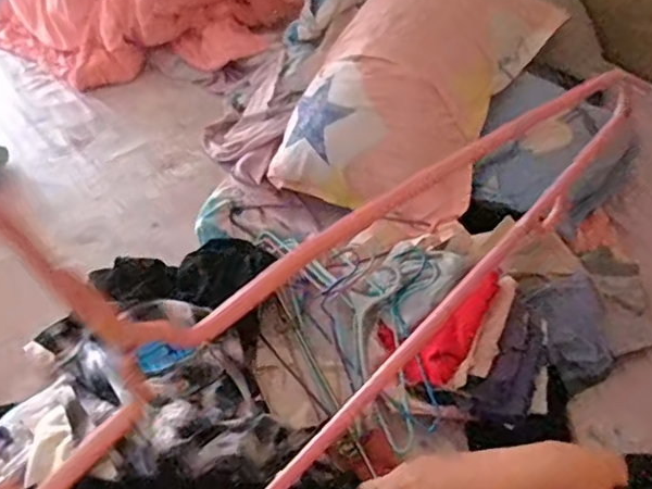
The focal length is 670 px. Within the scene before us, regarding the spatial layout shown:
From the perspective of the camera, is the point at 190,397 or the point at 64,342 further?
the point at 64,342

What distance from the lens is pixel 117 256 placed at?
1185mm

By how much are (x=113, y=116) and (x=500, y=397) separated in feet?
3.288

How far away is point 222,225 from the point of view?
4.170 ft

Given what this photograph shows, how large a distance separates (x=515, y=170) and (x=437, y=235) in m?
0.174

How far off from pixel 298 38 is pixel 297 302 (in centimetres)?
59.3

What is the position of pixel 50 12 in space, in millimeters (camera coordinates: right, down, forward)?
(-686, -579, 1668)

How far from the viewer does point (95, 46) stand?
5.301ft

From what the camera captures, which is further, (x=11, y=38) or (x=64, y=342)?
(x=11, y=38)

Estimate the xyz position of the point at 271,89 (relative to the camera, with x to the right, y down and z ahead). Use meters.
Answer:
(-0.115, -0.329, 1.407)

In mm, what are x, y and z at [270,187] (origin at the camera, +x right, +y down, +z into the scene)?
(-111, -115, 1332)

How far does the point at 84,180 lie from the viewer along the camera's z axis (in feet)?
4.373

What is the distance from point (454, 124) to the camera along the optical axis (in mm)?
1156

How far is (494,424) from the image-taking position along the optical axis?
39.39 inches

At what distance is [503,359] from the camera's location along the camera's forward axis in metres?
1.003

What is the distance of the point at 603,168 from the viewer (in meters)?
1.240

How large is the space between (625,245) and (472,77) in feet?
1.389

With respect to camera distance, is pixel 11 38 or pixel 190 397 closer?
pixel 190 397

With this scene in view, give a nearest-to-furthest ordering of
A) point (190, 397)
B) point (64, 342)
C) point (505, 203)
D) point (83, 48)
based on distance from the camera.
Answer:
point (190, 397) < point (64, 342) < point (505, 203) < point (83, 48)

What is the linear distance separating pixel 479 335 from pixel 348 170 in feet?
1.239

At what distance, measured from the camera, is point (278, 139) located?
4.390 feet

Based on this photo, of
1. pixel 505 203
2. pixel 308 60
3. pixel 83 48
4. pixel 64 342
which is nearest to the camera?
pixel 64 342

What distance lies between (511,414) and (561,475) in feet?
2.075
